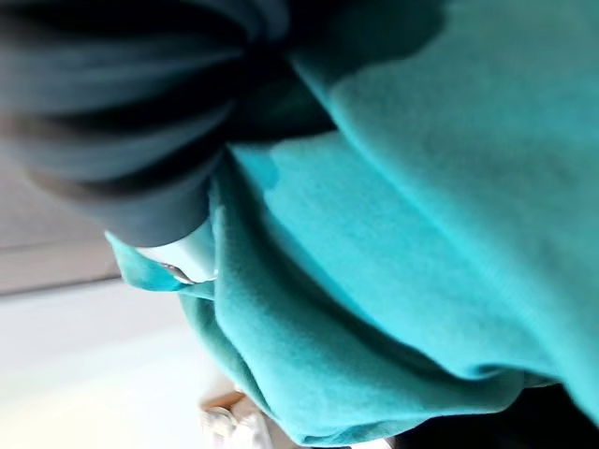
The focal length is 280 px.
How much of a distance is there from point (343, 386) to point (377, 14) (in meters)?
0.084

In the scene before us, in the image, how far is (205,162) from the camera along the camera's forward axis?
70 mm

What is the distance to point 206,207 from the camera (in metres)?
0.082

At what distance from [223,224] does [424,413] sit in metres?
0.073

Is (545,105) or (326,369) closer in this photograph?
(545,105)

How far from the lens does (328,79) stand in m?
0.056

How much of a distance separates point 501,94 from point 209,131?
5.7cm

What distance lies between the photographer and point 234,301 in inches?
2.90

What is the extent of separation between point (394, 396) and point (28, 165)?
104 mm

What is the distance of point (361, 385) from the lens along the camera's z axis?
0.074m

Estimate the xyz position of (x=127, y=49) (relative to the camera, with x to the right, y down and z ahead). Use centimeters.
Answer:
(-2.7, -3.1, 4.6)

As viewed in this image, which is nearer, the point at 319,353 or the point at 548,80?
the point at 548,80

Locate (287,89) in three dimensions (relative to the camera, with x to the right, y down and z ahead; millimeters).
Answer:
(-1, -32, 61)

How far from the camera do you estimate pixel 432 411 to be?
7.5 centimetres

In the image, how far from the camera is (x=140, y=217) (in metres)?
0.076

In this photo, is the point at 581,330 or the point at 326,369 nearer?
the point at 581,330

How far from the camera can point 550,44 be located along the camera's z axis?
0.139 ft

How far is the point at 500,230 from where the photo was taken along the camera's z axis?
5.1 cm

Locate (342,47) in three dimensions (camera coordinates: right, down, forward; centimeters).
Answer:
(1.0, -3.6, 5.4)

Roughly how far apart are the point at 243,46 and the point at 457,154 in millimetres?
46

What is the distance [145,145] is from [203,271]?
0.148 feet
